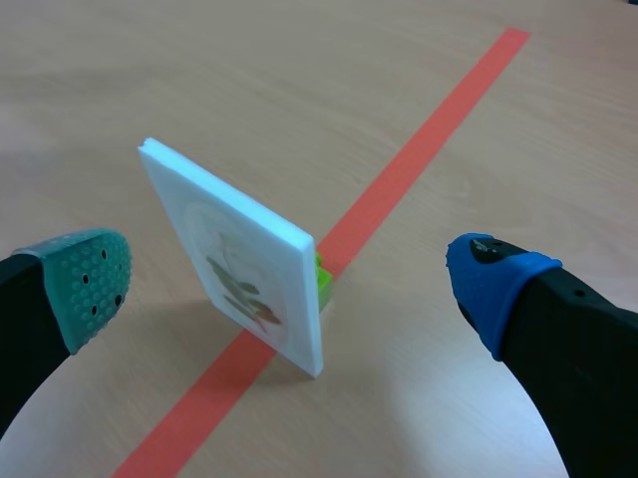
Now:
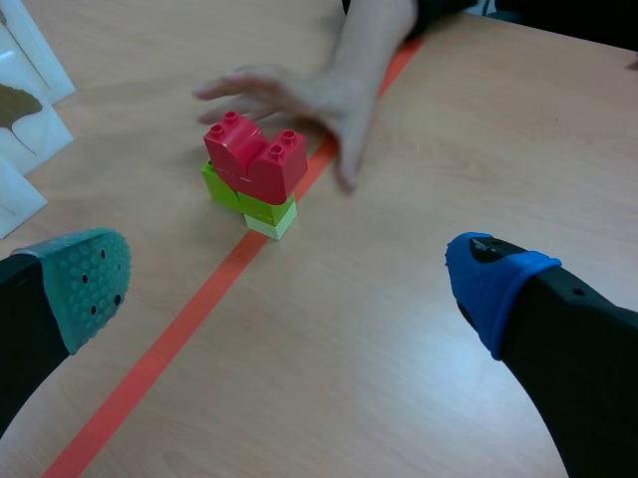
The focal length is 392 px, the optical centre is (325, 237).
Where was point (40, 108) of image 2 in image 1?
out of view
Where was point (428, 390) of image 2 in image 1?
out of view
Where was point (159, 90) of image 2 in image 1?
[115, 92]
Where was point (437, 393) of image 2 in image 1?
out of view
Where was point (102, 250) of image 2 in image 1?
on the gripper
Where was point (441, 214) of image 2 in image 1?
hidden
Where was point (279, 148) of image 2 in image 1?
moved
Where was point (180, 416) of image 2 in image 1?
out of view
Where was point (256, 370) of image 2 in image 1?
out of view
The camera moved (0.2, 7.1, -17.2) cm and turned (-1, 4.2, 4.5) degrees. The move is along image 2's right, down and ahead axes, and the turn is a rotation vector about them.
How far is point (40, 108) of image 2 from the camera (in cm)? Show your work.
In image 1: out of view, so can't triangulate
Estimated depth ≈ 36.8 cm
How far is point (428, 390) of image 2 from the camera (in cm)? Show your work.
In image 1: out of view, so can't triangulate
Estimated depth ≈ 26.3 cm
